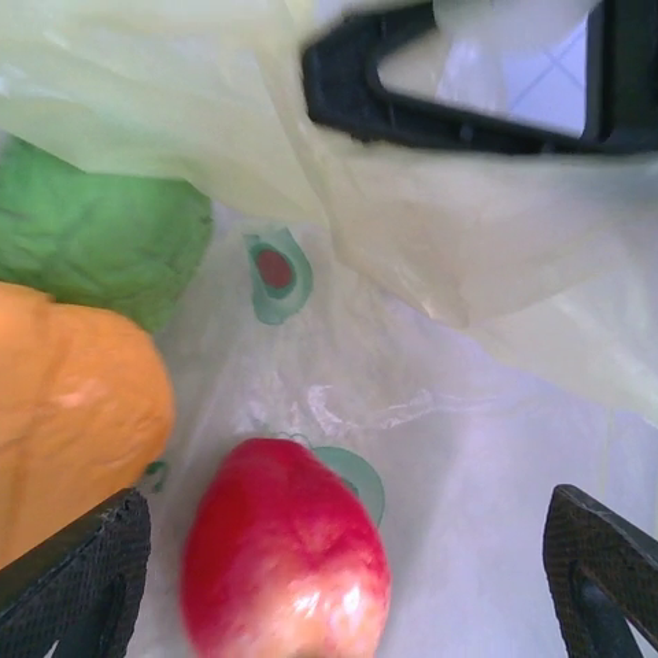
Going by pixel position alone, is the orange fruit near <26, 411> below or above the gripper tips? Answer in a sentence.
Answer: The orange fruit near <26, 411> appears above the gripper tips in the image.
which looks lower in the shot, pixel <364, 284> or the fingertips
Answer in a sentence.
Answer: The fingertips are lower in the shot.
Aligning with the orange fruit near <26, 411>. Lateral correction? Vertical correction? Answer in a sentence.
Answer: You'd go 2.8 in left and 0.1 in up.
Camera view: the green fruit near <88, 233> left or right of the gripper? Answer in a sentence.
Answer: That's left.
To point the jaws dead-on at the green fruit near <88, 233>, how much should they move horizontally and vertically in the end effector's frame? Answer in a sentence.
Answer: The in-plane displacement from the gripper axis to the green fruit near <88, 233> amounts to 2.6 in left and 1.3 in up.
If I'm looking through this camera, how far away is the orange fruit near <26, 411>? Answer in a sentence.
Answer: I'd say 4.6 in.
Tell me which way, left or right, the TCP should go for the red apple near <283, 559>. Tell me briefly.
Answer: Should be left.
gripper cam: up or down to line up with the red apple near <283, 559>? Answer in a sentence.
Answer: Shift down, then it points at the red apple near <283, 559>.
